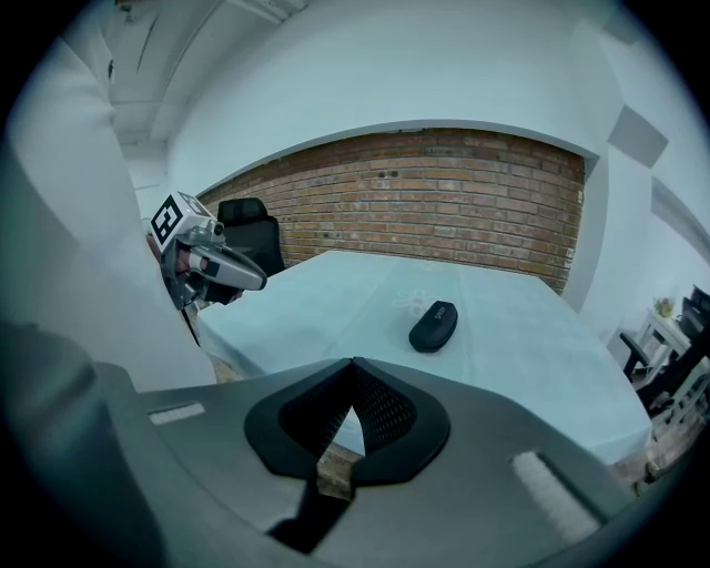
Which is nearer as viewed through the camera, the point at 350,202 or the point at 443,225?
the point at 443,225

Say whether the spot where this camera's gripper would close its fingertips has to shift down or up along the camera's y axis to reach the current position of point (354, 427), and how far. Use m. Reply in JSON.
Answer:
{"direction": "down", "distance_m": 0.181}

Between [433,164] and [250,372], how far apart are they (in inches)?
42.32

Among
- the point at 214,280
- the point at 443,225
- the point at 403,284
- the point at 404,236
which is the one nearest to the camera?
the point at 214,280

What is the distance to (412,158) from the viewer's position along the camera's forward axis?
726 millimetres

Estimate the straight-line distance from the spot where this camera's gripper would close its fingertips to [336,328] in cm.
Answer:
29.8

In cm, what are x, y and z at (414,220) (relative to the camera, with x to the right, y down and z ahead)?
(31.1, -31.6, 84.6)

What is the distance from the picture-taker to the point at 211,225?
23.2cm

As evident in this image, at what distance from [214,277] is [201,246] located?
0.057 m

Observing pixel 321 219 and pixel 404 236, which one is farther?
pixel 321 219

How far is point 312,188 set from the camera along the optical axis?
1021 millimetres

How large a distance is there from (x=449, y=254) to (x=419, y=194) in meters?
0.355

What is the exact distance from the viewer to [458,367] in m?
0.270

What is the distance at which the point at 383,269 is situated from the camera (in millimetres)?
741

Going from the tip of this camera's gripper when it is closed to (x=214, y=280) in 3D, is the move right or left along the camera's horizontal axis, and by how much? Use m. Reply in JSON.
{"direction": "left", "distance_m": 0.181}

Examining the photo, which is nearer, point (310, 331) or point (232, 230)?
point (310, 331)

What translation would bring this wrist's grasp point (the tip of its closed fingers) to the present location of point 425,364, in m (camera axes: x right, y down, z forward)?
(0.140, 0.112, 0.182)

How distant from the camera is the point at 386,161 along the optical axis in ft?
2.570

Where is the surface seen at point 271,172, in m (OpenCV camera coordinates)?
(-0.673, -0.843, 1.111)

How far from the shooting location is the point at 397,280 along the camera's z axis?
630 mm

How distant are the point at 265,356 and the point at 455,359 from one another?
392 millimetres

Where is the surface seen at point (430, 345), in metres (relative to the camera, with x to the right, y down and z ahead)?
(0.140, 0.125, 0.287)

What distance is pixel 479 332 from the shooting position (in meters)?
0.346

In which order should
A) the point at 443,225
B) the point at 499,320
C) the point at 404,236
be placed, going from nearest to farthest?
the point at 499,320 < the point at 443,225 < the point at 404,236

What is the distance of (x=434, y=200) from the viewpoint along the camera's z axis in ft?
2.508

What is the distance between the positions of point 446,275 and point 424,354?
17.68 inches

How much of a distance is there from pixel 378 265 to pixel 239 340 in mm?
617
